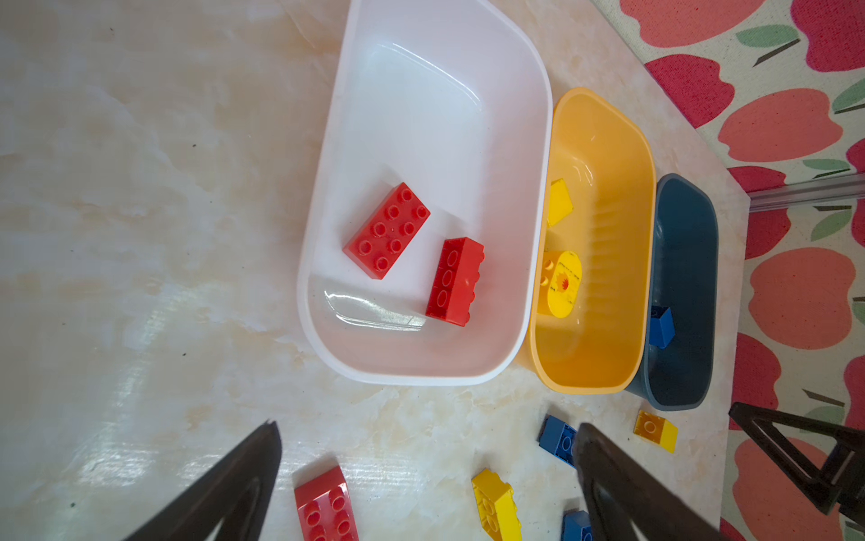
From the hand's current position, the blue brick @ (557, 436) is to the right.
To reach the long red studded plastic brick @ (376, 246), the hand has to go left.
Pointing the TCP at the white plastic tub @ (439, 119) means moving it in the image up.
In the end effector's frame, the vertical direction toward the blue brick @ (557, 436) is down.
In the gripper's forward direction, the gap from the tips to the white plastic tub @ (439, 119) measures 23 centimeters.
